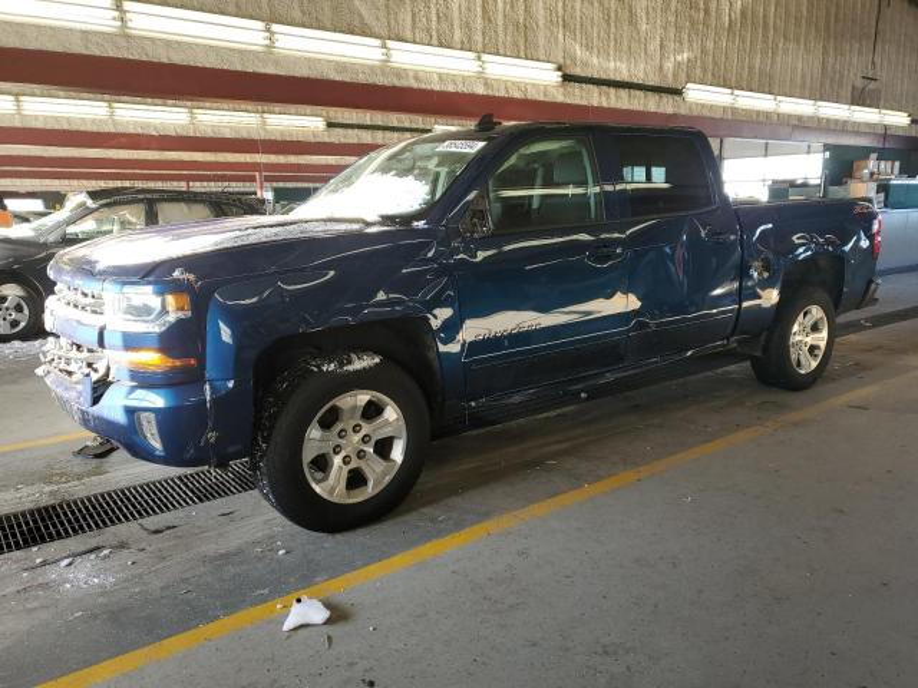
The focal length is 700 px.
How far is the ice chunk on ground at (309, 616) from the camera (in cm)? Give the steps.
Opposite edges: (283, 622), (331, 613)
Real size: about 18.7 cm
Size in pixels = sqrt((331 - 283)^2 + (622 - 613)^2) = 49 px
Distance = focal length * real size / size in pixels = 700 * 18.7 / 49 = 267.1 cm
